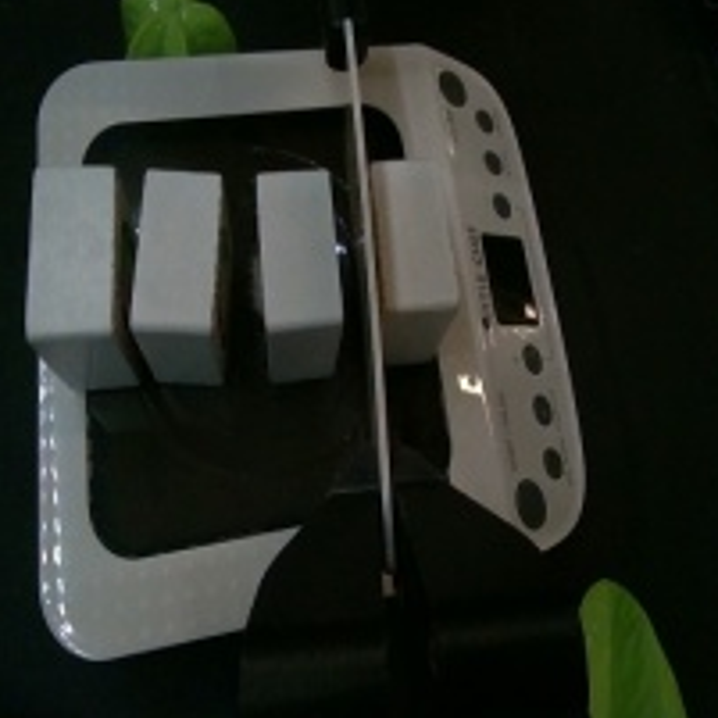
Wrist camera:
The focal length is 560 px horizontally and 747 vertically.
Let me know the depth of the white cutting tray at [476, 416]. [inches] The white cutting tray at [476, 416] sits about 7.3 in away.
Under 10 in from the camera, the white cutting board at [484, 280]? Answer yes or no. yes
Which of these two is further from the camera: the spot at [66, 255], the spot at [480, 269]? The spot at [480, 269] is the more distant one.
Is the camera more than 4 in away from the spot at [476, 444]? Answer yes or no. yes
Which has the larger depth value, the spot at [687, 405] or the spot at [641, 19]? The spot at [641, 19], I'd say.
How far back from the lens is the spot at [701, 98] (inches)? It's about 10.5 in away.
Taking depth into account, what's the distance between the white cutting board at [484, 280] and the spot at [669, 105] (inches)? roughly 5.5 in
